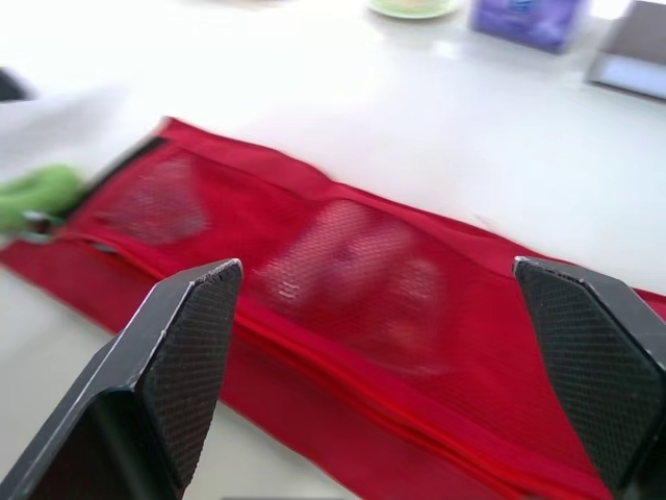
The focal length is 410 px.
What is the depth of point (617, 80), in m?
0.397
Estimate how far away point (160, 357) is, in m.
0.061
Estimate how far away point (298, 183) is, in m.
0.306
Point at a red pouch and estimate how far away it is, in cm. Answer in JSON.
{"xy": [359, 268], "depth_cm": 25.7}
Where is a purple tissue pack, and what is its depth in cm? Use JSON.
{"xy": [537, 23], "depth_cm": 44.4}
